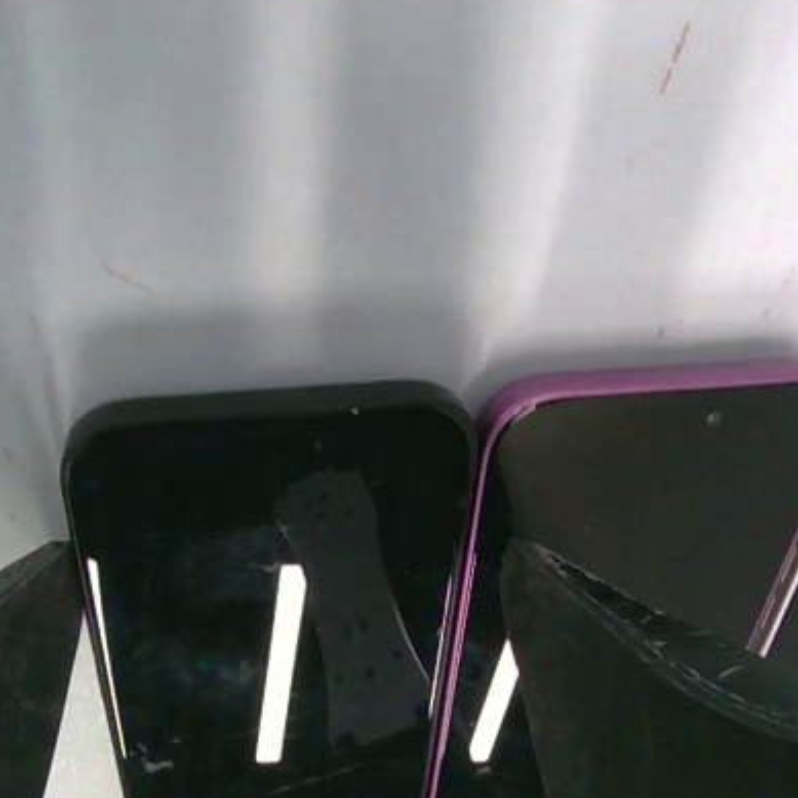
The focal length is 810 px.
Question: What's the distance from the claw tips to the phone at (269,536)? I need it in cm. Digits only.
Answer: 0.6

